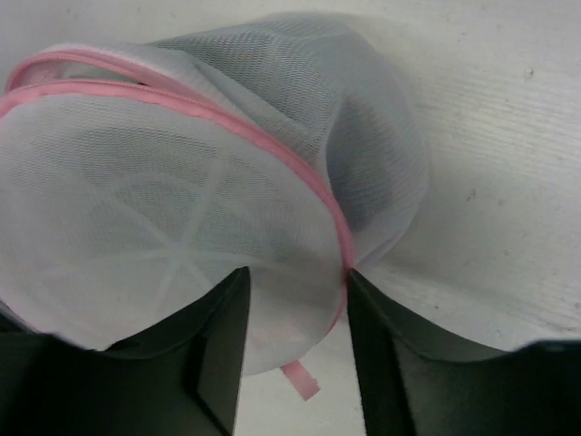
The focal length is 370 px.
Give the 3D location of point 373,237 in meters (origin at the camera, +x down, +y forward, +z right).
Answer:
(0.010, 0.190, 0.043)

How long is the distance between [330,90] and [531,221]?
12.4 centimetres

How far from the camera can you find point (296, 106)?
0.162m

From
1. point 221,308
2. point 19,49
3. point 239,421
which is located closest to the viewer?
point 221,308

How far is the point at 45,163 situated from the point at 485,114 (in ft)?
0.662

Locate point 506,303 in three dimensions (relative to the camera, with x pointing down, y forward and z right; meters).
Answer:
(0.046, 0.196, 0.118)

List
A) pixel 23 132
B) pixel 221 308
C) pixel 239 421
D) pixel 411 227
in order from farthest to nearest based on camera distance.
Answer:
pixel 239 421 → pixel 411 227 → pixel 23 132 → pixel 221 308

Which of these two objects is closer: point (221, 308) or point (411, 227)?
point (221, 308)

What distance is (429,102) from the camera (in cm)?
20.1

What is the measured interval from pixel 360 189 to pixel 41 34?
0.341 meters

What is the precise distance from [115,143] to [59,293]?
0.080 m

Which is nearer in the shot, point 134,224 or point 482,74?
point 134,224

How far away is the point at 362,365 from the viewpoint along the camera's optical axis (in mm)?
109

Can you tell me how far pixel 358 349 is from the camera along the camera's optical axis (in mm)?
117

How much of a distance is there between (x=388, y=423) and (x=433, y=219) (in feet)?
0.491

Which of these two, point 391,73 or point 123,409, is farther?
point 391,73

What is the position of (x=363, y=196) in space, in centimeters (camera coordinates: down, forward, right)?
(-1.1, 18.0, 3.6)

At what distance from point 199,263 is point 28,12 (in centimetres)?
34.7

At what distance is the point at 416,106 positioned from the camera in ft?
0.670

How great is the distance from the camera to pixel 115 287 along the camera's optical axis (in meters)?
0.160

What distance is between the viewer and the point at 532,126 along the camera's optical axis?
0.181m

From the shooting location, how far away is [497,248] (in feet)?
0.639

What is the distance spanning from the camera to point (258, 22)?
24.1 centimetres
